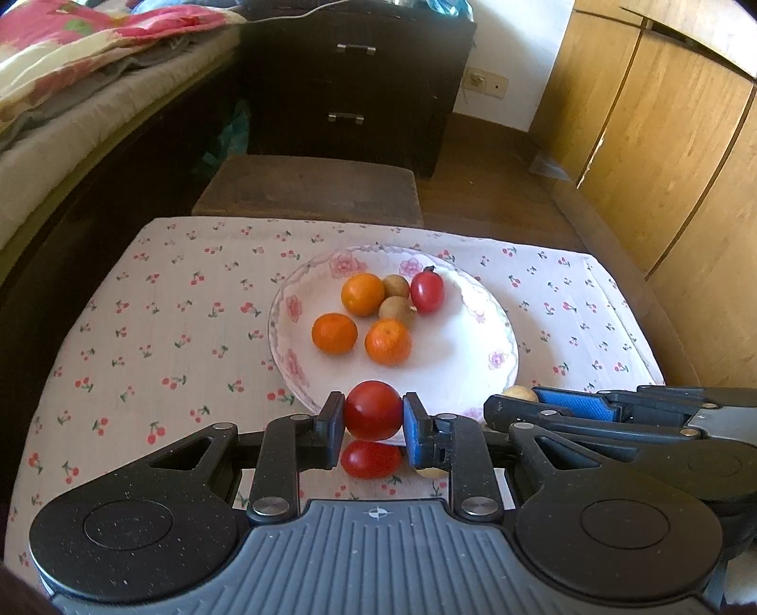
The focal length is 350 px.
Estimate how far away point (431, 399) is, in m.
0.252
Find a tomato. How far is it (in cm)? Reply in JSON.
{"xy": [374, 404], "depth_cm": 14.5}
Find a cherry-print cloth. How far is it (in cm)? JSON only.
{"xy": [166, 353], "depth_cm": 24.1}
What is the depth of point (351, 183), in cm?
44.4
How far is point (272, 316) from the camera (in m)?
0.242
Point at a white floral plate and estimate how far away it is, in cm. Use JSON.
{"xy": [463, 357], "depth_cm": 27.9}
